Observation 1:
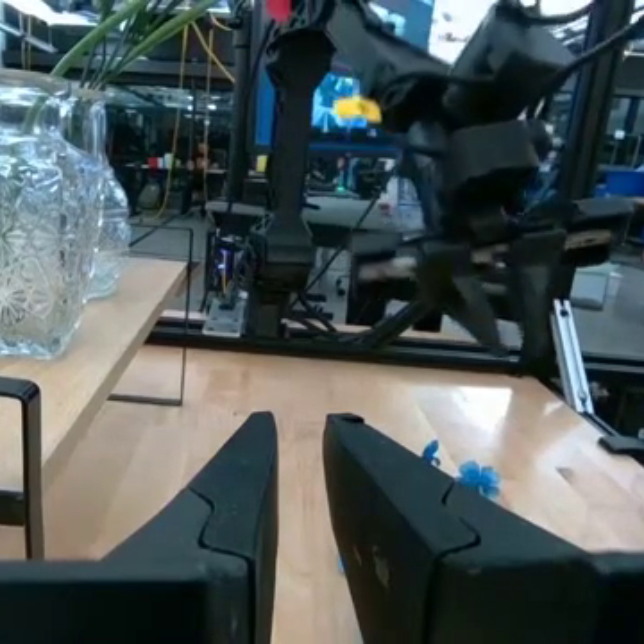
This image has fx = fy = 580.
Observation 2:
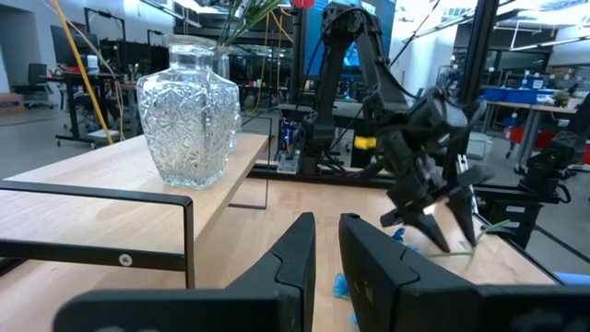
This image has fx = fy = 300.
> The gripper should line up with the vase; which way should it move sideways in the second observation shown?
left
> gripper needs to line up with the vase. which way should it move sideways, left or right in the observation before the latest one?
left
